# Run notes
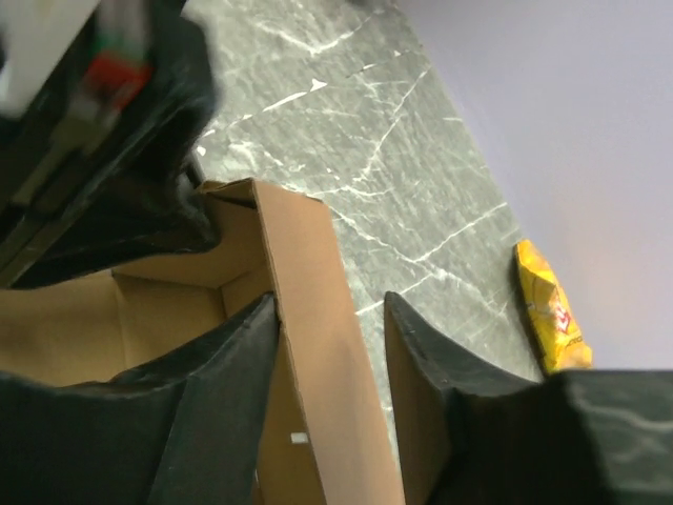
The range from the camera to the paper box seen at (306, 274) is 15.7 centimetres.
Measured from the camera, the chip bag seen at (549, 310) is 52.5 centimetres away.
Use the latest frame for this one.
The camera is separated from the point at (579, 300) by 67.8 centimetres.
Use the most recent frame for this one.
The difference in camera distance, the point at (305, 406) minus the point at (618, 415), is 10.5 centimetres.
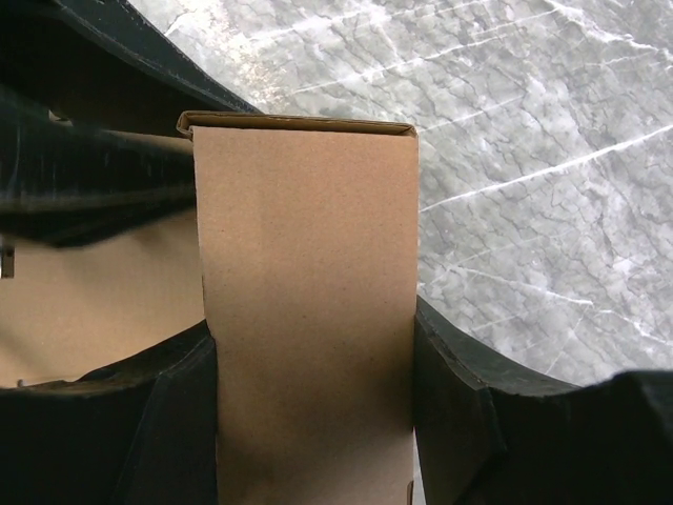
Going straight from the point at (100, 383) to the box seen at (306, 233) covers 5.4 centimetres.
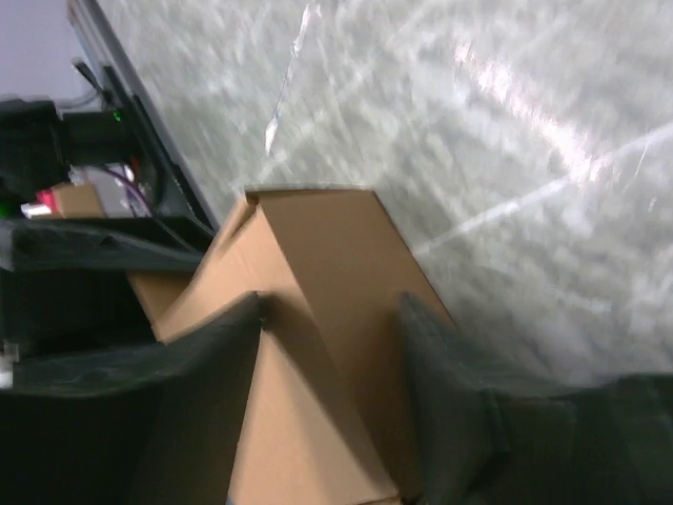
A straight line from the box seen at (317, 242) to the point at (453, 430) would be 8.4 centimetres long.
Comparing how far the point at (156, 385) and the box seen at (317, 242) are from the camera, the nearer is the point at (156, 385).
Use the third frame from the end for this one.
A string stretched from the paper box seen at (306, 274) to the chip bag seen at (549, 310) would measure 46.5 centimetres.
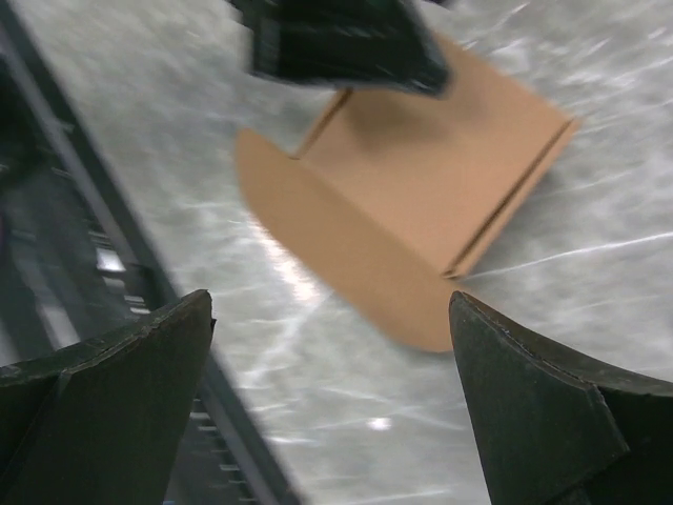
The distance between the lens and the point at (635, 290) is 24.8 centimetres.
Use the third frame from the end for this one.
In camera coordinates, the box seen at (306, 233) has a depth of 10.4 centimetres.
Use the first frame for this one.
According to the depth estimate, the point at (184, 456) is 6.5 centimetres from the camera.
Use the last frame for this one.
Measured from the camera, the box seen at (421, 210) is 21.6 centimetres away.
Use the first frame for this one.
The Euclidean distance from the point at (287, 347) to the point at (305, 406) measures 2.0 centimetres.
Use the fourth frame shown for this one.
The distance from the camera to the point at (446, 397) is 26.4 centimetres.
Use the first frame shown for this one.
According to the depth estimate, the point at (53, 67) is 6.0 centimetres from the camera.
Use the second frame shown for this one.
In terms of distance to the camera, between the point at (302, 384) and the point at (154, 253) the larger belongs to the point at (154, 253).
